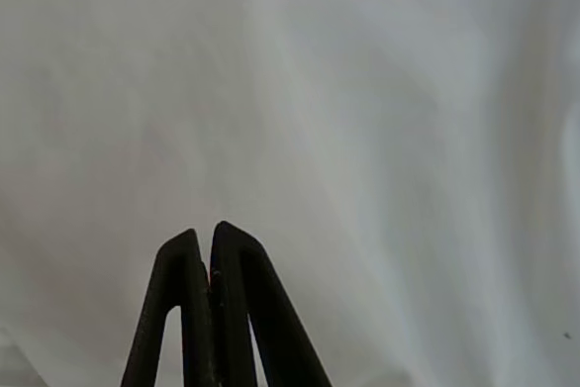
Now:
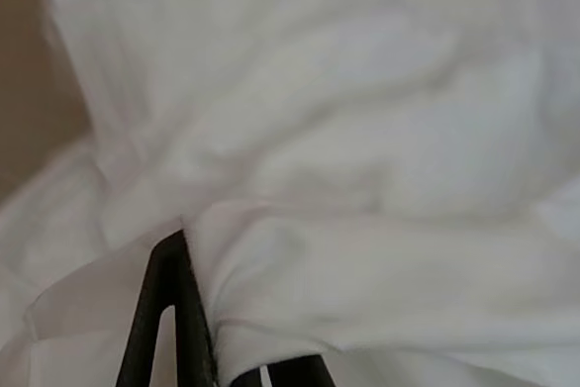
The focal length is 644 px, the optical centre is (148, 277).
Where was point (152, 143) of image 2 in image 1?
out of view
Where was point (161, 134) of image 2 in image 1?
out of view
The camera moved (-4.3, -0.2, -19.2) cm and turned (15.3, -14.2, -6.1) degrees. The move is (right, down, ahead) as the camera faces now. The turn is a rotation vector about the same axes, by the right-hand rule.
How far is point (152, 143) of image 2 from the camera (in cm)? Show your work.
In image 1: out of view, so can't triangulate
Depth by eye ≈ 49.7 cm
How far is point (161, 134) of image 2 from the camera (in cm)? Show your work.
In image 1: out of view, so can't triangulate
Depth by eye ≈ 49.5 cm
